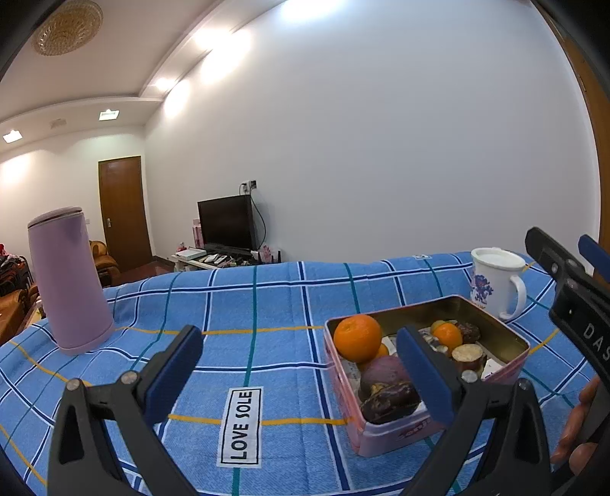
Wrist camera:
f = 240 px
- Need to know if the point at column 143, row 252 is further from the camera than the point at column 182, row 103.
[1] No
[2] Yes
- 2
- what is distance of the point at column 216, row 196 to the camera
[1] 7.2 ft
[2] 14.6 ft
- 1
- Quick one: depth of the point at column 434, row 84?
[1] 2.9 ft
[2] 1.4 ft
- 1
- Tell me which of the point at column 368, row 239 and the point at column 150, row 281 is more distant from the lens.
[1] the point at column 368, row 239
[2] the point at column 150, row 281
- 1
- what's the real distance the point at column 477, row 350 to the point at column 434, row 84
[1] 4.4 ft
[2] 2.2 ft
- 1
- how far apart the point at column 368, row 239 and the point at column 216, row 196
[1] 10.2 ft
[2] 5.2 ft
- 2
- I want to know how far the point at column 150, row 281 is from the point at column 143, row 252.
[1] 22.7 ft
[2] 5.3 ft
[3] 14.0 ft
[4] 8.6 ft
- 3
- camera to the point at column 477, row 350 distance pls
[1] 0.3 ft
[2] 0.9 ft
[3] 0.6 ft
[4] 0.2 ft
- 3
